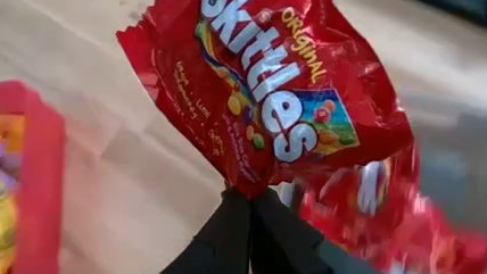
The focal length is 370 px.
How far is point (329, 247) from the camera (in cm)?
7.0
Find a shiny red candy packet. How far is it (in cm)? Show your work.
Position in the image: (262, 75)
Edge pixels: (169, 118), (349, 23)
Size in pixels = sqrt((349 - 169)^2 + (118 - 23)^2) = 204 px
True size ≈ 5.4 cm
Depth = focal length * true size / size in pixels = 370 * 5.4 / 204 = 9.8 cm
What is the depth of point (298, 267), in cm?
6.2
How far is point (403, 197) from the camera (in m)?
0.236
